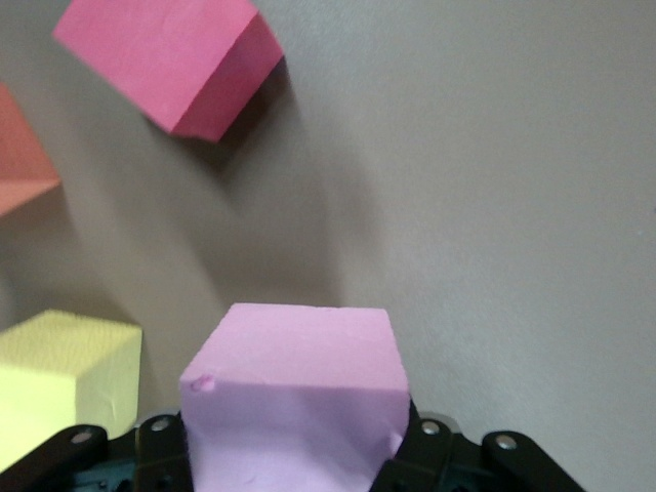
Prompt: How far back from the lens is the red block at (170, 63)?
Response: approximately 15.6 cm

Prompt: How far back from the lens is the orange block at (22, 154)?
Response: approximately 20.9 cm

Prompt: How far back from the lens is the pink block at (297, 395)?
Response: approximately 11.0 cm

Prompt: How far back from the lens is pixel (142, 222)?
Response: approximately 23.0 cm

Prompt: How far back from the lens is pixel (248, 39)?
Response: approximately 16.2 cm

